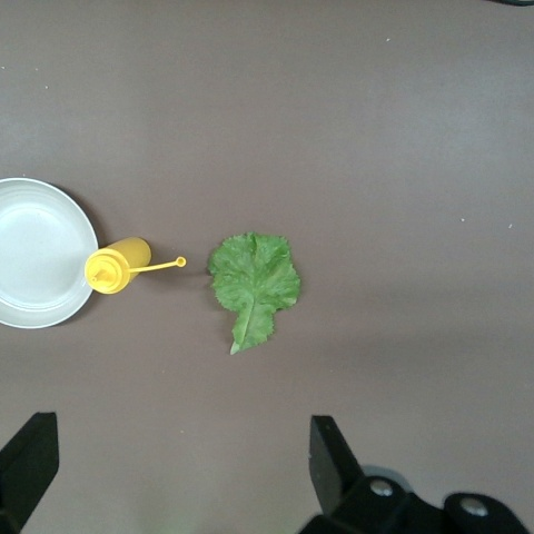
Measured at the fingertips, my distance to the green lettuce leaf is 41.5 cm.
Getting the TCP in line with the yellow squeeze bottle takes 8.5 cm left and 3.0 cm up.
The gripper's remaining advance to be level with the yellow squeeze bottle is 27.2 cm.
